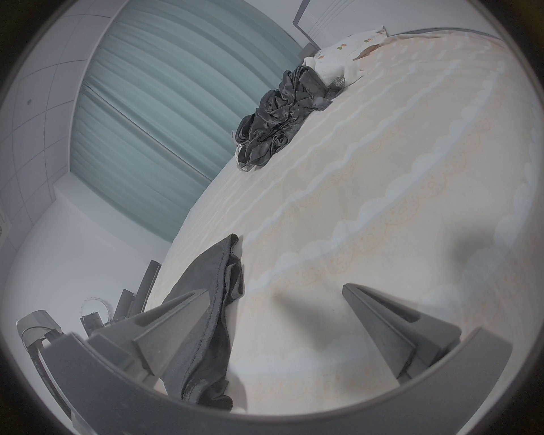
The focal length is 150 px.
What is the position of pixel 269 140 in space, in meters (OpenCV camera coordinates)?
(-0.006, -0.193, 0.338)

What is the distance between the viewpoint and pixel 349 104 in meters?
0.207

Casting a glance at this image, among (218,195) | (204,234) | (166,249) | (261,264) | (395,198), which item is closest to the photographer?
(395,198)

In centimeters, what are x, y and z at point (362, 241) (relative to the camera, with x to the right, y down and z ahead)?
(6.1, 1.6, 9.0)

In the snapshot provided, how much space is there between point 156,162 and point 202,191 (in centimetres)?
69.5

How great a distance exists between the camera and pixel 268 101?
334 millimetres

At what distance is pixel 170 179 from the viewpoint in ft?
5.333

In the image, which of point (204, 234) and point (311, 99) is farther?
point (204, 234)

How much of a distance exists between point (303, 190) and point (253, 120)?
30.6 cm

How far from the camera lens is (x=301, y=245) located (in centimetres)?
12.9

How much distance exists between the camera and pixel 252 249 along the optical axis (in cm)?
18.6

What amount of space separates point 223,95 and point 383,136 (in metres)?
1.592

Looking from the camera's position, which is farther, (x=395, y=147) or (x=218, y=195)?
(x=218, y=195)

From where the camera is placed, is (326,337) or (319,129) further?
(319,129)

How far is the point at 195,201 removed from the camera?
1.876m

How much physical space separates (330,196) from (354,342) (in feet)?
0.382

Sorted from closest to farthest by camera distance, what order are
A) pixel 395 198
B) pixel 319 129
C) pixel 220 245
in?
pixel 395 198 < pixel 220 245 < pixel 319 129

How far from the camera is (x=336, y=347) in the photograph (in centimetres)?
6.3

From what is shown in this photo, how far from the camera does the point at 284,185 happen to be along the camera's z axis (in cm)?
21.5

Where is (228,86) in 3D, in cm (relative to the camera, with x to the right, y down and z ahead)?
(-41.0, -124.0, 106.6)

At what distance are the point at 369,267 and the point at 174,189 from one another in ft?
7.137

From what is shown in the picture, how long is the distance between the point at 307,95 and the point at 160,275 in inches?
47.84

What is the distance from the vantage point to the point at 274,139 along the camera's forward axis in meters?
0.331
